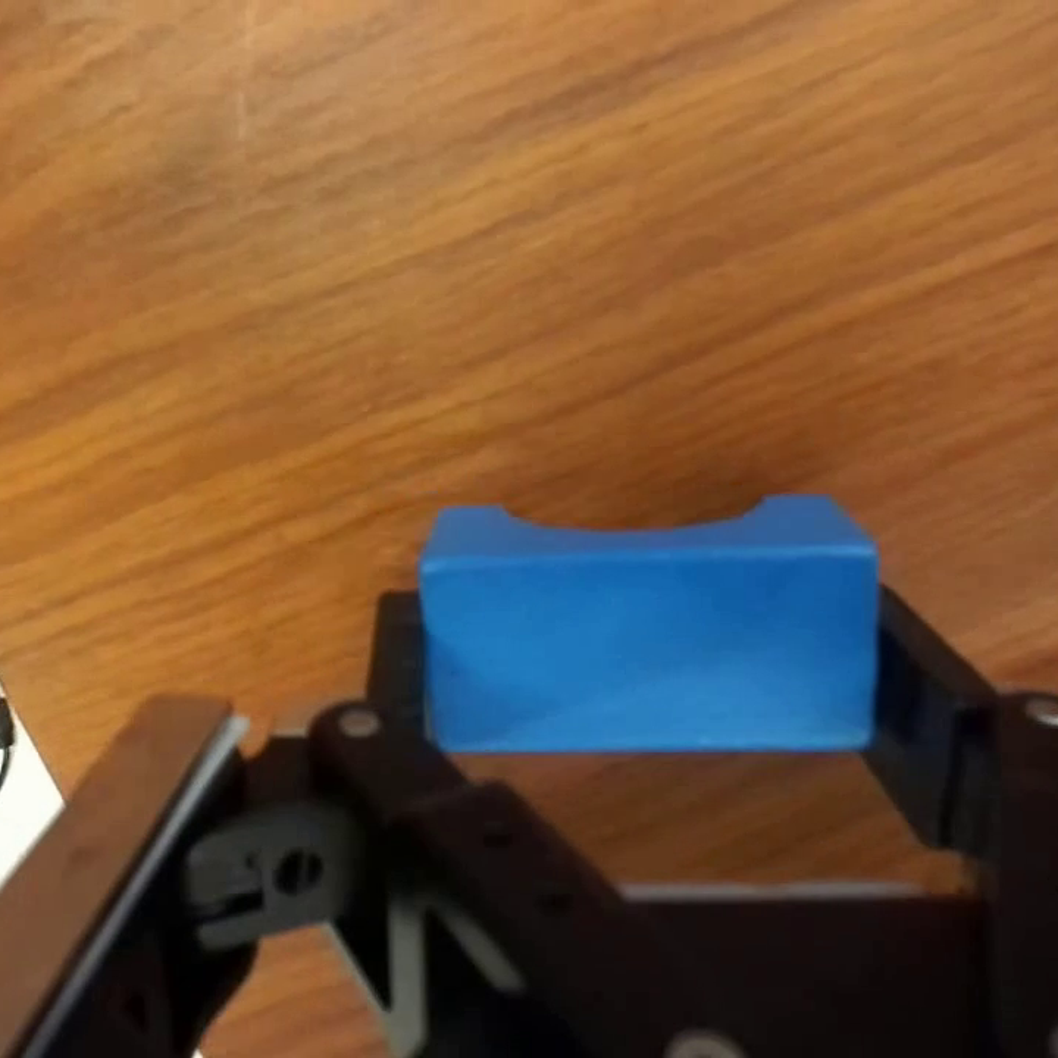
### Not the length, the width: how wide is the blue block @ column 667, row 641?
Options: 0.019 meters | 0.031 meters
0.031 meters

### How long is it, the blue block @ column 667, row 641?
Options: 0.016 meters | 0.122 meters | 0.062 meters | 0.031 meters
0.062 meters

